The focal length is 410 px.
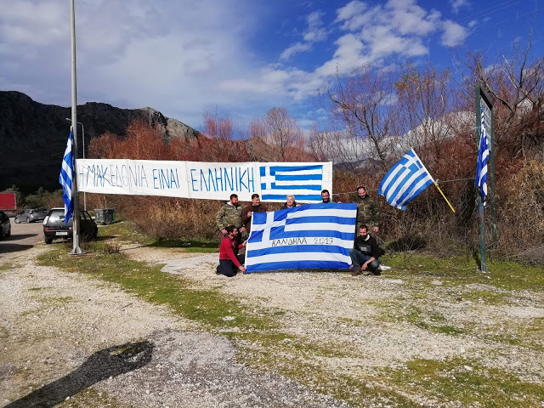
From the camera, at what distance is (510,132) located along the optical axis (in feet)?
37.4

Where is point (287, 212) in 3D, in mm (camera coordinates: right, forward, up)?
(354, 9305, -182)

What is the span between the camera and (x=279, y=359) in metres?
4.45

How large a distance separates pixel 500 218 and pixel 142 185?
10159 mm

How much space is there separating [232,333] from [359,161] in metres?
9.40

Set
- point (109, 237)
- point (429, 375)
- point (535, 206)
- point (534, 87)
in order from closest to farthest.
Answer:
1. point (429, 375)
2. point (535, 206)
3. point (534, 87)
4. point (109, 237)

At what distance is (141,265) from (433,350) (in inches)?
318

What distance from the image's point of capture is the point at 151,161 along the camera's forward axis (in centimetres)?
1280

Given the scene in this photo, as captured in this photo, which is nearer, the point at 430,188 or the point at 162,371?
the point at 162,371

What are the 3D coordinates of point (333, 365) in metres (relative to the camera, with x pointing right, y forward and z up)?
(0.63, 4.25, -1.66)

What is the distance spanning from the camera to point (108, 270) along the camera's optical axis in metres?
10.1

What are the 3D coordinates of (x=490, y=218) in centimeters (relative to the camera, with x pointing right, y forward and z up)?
(539, 1023, -35)

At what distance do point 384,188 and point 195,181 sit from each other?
551 cm

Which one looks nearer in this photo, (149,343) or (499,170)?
(149,343)

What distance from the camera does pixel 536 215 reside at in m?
9.73

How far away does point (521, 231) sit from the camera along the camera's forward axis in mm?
9648

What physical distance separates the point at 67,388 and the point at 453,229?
9.51m

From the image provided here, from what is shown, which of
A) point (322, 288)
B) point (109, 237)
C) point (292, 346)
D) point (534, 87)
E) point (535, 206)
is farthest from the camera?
point (109, 237)

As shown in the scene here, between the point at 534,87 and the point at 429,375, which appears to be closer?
the point at 429,375

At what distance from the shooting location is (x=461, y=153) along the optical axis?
1134cm

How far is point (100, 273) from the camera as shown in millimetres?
9820

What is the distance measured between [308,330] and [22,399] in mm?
3180

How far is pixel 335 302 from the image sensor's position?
662cm
